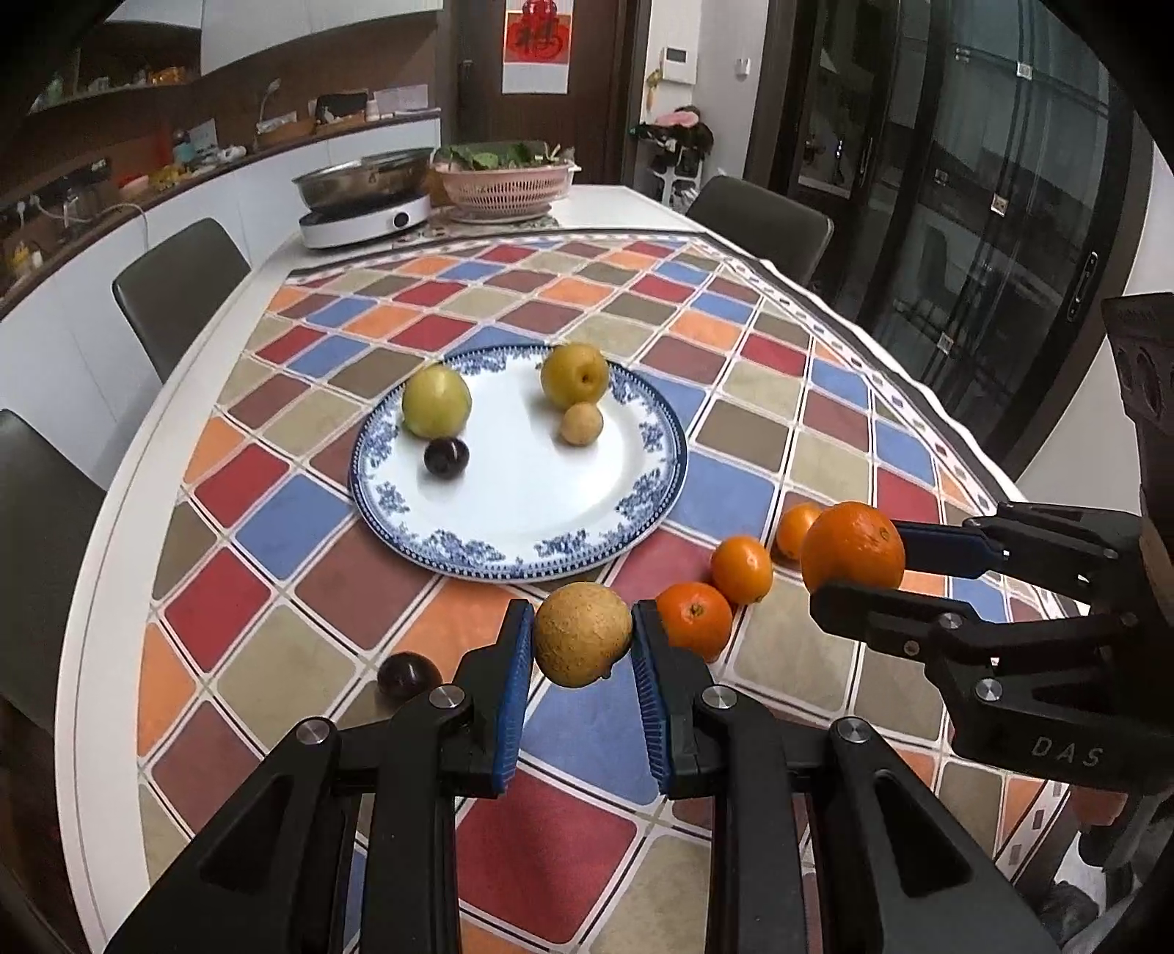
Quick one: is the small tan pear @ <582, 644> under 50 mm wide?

yes

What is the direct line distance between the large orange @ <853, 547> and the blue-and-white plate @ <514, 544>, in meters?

0.167 m

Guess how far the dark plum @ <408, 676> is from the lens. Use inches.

6.8 in

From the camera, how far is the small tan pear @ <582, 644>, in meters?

0.103 m

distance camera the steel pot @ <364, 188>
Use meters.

0.537 m

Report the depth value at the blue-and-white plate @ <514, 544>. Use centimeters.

23.8 cm

